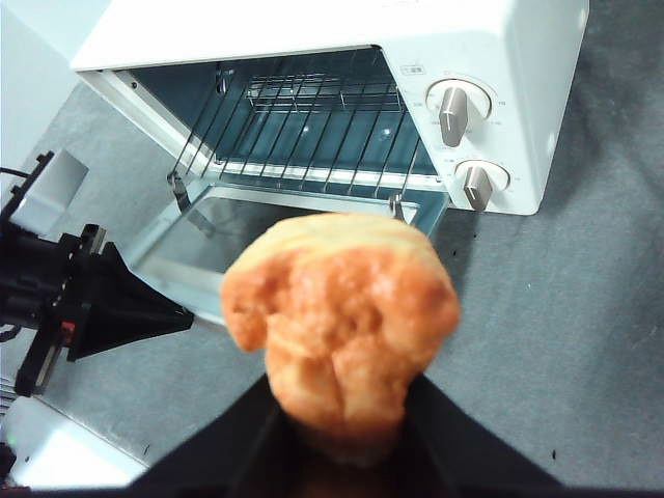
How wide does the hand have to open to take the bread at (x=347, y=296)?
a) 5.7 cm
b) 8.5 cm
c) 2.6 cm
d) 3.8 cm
d
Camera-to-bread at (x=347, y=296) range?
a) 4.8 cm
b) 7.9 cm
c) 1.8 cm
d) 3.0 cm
b
